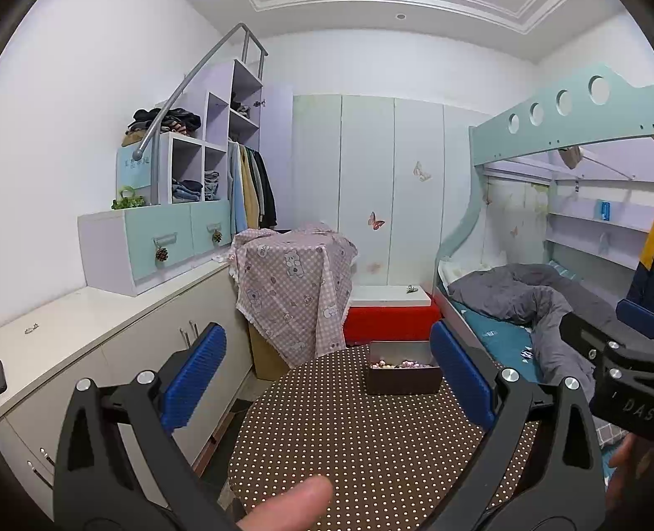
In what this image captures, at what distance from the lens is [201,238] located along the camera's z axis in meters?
1.06

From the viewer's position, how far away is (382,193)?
177.6cm

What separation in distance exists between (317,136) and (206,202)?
1.03 meters

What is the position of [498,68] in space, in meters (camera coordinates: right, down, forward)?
(1.531, -1.717, 1.359)

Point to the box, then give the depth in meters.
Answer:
[403, 368], 0.407 meters

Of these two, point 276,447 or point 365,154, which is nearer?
point 276,447

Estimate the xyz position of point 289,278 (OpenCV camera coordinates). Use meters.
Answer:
(-0.178, 0.062, 1.217)

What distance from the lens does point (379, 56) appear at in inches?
58.84

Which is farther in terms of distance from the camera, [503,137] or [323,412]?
[503,137]

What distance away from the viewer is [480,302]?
4.307ft

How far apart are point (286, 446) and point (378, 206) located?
1705mm

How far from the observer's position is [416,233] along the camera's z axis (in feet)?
5.99

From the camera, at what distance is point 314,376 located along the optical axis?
1.618ft

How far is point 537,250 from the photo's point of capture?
1.70 metres

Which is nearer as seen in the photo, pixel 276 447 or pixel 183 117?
pixel 276 447

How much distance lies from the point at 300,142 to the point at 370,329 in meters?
1.42

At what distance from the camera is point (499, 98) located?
4.750ft

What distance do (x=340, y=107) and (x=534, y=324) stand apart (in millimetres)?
1903
